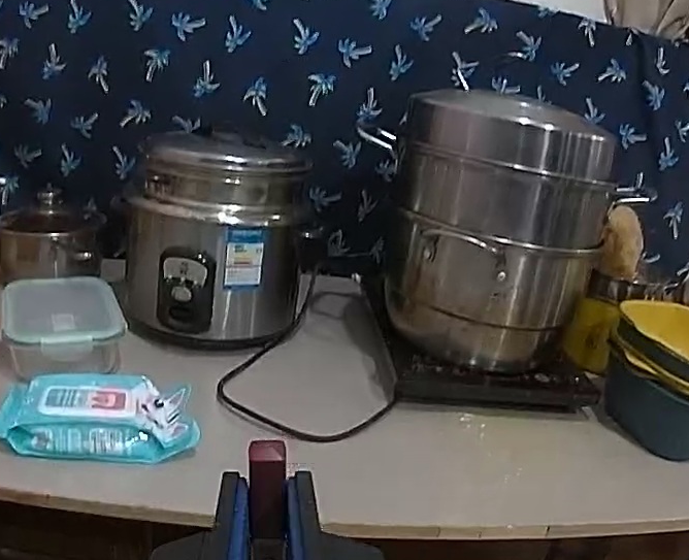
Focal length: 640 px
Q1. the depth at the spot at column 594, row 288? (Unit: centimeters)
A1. 91.2 cm

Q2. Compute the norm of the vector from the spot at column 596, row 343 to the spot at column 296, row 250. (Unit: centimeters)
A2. 46.8 cm

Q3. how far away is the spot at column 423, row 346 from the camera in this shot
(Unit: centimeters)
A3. 79.1 cm

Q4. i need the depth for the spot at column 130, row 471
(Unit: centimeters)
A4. 54.8 cm

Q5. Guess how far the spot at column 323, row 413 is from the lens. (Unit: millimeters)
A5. 708 mm

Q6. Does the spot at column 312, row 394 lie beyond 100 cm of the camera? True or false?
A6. false

